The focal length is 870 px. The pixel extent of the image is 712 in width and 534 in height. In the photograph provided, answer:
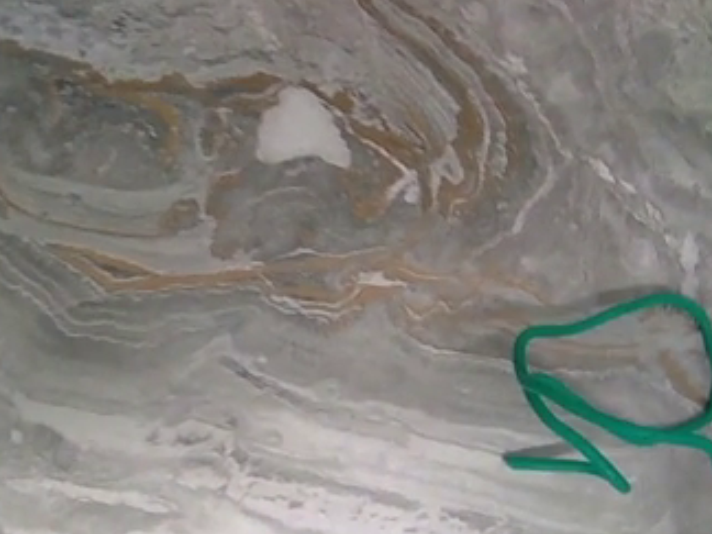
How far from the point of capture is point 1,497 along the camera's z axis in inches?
6.47

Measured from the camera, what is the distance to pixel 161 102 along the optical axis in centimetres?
18.5

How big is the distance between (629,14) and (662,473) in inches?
4.54

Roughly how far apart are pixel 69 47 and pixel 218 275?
57 mm

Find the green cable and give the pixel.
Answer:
[636, 405]

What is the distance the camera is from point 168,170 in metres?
0.184

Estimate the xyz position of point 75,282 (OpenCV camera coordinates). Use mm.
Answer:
(-58, 3, 175)

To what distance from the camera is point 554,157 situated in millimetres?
216

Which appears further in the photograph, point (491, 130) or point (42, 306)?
point (491, 130)

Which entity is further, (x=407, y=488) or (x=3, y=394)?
(x=407, y=488)

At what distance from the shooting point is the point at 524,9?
21.8 cm

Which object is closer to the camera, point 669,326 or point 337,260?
point 337,260

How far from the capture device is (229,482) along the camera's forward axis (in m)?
0.180

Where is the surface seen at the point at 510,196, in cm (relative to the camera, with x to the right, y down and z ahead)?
(3.6, -1.6, 21.1)

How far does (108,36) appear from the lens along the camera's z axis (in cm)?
18.3

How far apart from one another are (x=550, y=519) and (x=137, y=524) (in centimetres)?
9.7

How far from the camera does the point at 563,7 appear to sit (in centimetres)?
22.2
